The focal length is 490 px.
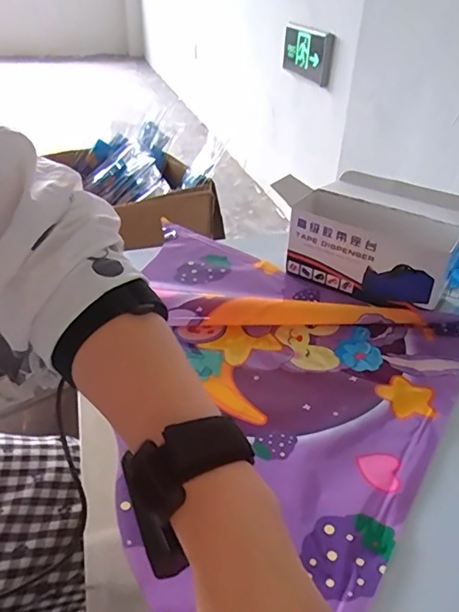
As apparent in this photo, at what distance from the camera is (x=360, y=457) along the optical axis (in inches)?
17.80

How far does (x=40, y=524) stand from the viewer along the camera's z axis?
417 millimetres

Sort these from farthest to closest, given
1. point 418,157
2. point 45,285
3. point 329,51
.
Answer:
point 329,51 > point 418,157 > point 45,285

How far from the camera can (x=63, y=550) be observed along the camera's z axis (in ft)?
1.369

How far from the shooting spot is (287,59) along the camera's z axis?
1769 millimetres

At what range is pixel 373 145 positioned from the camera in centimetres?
127.0

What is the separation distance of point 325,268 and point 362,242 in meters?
0.074

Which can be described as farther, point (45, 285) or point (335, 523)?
point (335, 523)

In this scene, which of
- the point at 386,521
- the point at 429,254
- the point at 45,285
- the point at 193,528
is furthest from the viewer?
the point at 429,254

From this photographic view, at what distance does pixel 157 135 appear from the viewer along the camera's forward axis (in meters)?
1.426

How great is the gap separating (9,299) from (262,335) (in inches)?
14.16

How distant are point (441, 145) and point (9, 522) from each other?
3.348ft

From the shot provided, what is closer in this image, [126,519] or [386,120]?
[126,519]

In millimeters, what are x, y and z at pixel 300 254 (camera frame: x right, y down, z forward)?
(99, -71, 686)

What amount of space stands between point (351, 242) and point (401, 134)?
64.6 cm

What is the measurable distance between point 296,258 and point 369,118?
29.86 inches

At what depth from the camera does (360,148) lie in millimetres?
1331

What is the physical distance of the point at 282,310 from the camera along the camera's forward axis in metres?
0.599

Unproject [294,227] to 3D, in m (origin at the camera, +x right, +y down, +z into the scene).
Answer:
(0.089, -0.107, 0.669)

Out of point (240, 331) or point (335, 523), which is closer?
point (335, 523)

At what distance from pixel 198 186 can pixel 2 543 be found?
926 mm

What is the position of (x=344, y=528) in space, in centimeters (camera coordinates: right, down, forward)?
(9.2, 17.8, 39.3)

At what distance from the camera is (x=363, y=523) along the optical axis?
395 mm
